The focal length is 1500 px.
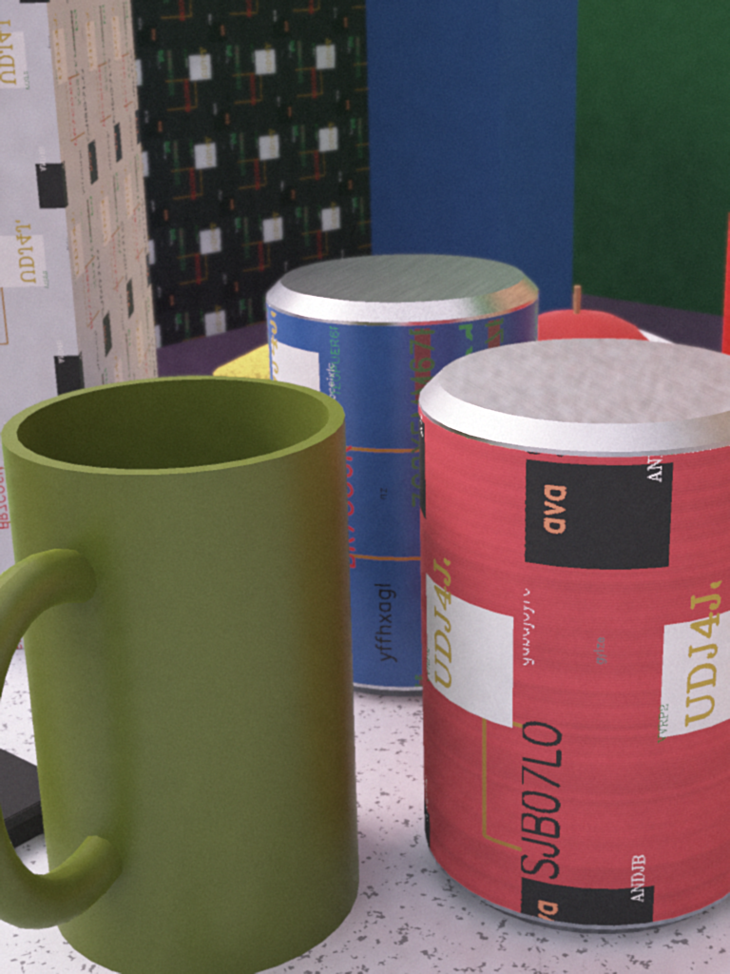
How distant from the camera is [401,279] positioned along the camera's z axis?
1.324 feet

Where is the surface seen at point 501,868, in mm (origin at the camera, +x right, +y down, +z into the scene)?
(28, 79, 308)

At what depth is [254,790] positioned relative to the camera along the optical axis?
0.943 ft

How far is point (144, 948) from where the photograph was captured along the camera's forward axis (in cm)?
29.7

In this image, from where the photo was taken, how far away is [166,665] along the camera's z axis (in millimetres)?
275

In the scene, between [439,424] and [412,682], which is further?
[412,682]

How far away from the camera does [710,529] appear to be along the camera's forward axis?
28.0cm

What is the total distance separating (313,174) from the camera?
3.603 metres

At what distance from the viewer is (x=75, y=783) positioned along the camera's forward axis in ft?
0.955

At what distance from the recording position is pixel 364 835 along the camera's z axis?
34.7 centimetres

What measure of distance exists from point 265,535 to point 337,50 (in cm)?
346.4

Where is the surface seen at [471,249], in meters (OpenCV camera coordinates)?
(0.184, -0.407, 2.572)

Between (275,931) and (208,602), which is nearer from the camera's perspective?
(208,602)

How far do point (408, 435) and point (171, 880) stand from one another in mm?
137

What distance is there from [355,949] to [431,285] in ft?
0.566

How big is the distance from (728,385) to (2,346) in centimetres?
21.1
